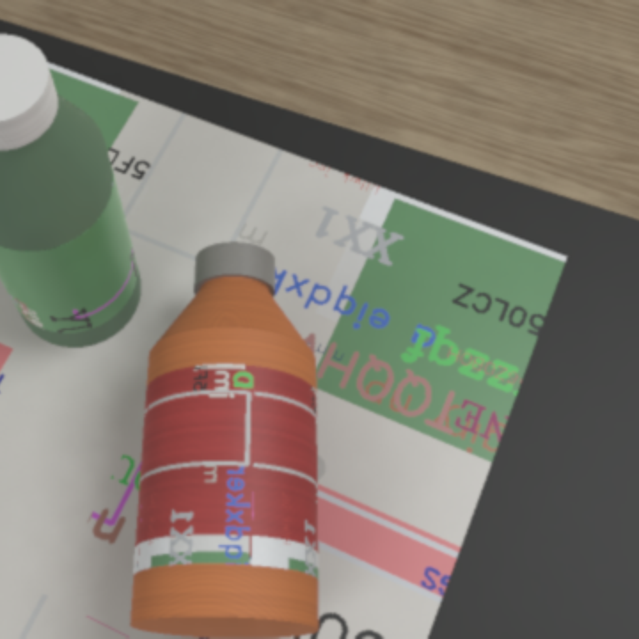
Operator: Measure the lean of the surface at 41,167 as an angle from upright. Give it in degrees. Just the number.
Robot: 24
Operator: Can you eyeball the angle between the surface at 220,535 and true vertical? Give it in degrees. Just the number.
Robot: 89
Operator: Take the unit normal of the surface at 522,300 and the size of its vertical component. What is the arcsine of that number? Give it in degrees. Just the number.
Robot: 90
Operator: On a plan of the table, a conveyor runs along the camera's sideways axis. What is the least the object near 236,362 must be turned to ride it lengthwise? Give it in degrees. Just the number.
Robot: 89
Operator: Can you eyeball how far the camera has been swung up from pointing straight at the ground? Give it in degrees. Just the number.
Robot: 24
